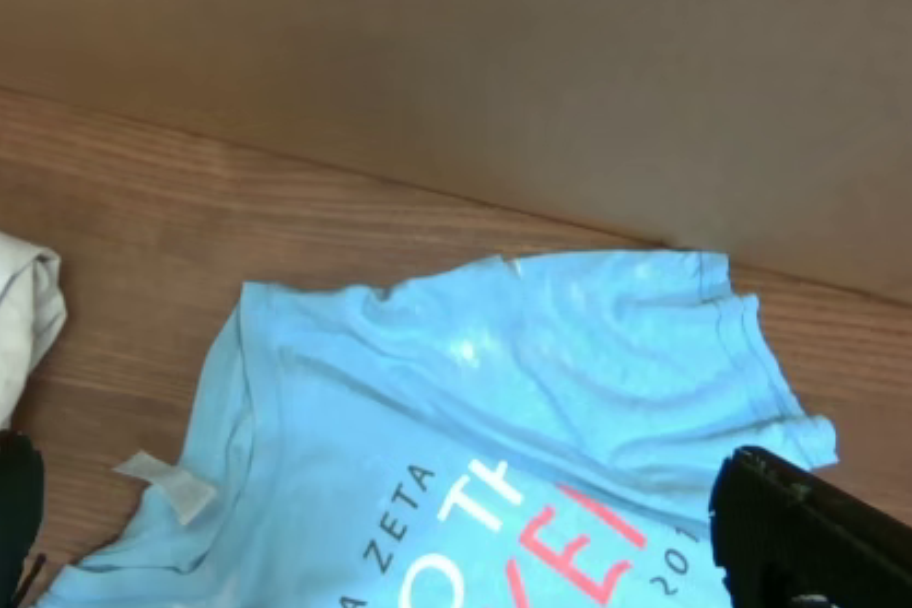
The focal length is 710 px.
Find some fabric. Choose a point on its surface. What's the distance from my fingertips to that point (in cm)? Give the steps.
Where the fingertips would meet: pixel (376, 471), depth ≈ 9.5 cm
Fabric: pixel (471, 427), depth ≈ 40.7 cm
Forward = object depth − fingertip depth = 40.7 − 9.5 = 31.2 cm
Right of the fingertips ≈ 5.1 cm
Down from the fingertips ≈ 8.5 cm
Distance = √(forward² + right² + down²) = √(31.2² + 5.1² + 8.5²) = 32.7 cm
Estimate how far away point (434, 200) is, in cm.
46.1
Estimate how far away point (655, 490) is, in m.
0.406
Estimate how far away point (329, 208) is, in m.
0.449
